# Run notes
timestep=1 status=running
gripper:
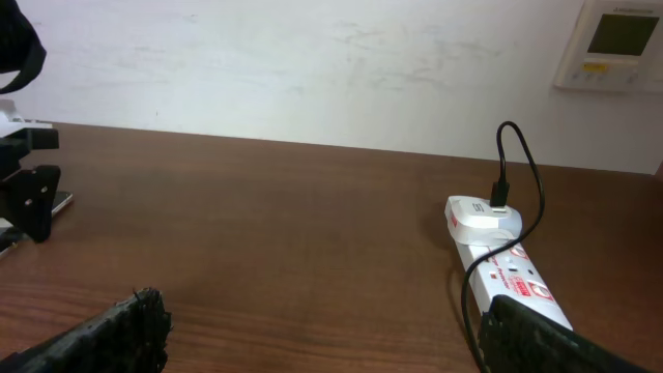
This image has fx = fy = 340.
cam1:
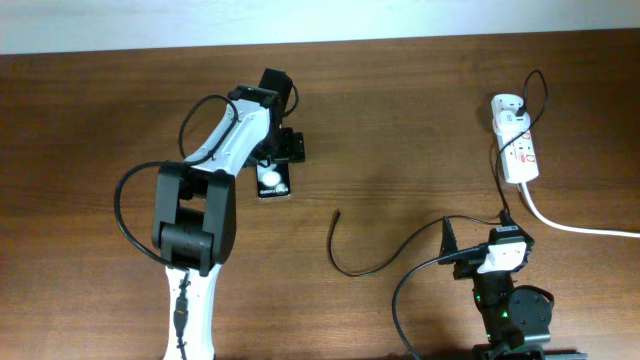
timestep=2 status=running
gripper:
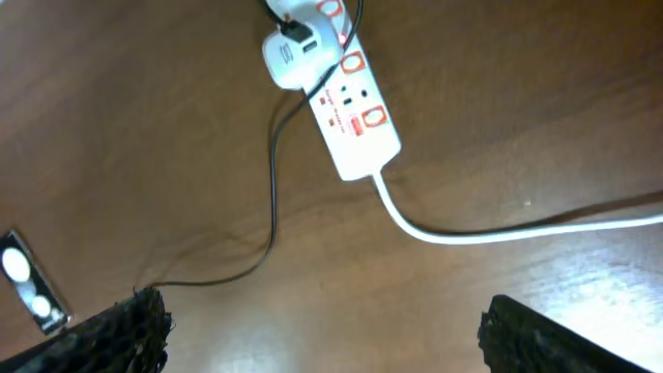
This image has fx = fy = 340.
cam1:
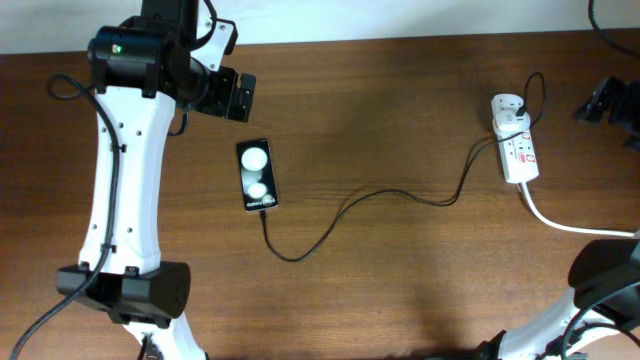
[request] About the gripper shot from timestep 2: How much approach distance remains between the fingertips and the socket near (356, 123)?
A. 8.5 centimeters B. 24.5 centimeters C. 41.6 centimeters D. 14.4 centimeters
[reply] B. 24.5 centimeters
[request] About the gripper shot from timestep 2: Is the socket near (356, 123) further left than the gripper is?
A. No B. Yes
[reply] A. No
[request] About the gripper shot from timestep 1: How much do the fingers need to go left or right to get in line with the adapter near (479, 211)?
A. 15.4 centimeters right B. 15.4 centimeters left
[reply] A. 15.4 centimeters right
